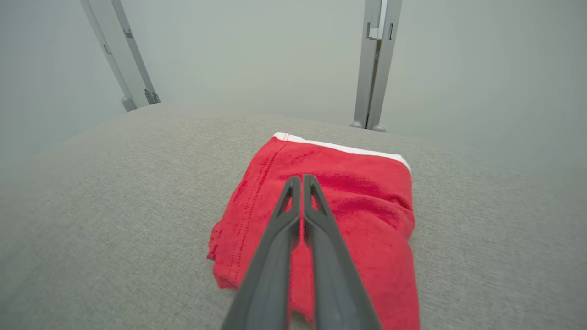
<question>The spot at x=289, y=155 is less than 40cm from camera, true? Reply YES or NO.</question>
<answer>YES</answer>
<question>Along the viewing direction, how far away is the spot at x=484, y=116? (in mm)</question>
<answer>Approximately 541mm</answer>
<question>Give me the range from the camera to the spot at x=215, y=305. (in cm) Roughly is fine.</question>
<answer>Approximately 17cm</answer>
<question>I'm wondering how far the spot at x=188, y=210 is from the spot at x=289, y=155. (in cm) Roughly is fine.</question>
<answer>Approximately 13cm</answer>
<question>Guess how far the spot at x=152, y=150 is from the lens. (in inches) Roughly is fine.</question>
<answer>Approximately 14in</answer>
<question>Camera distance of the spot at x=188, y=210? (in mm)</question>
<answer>Approximately 250mm</answer>
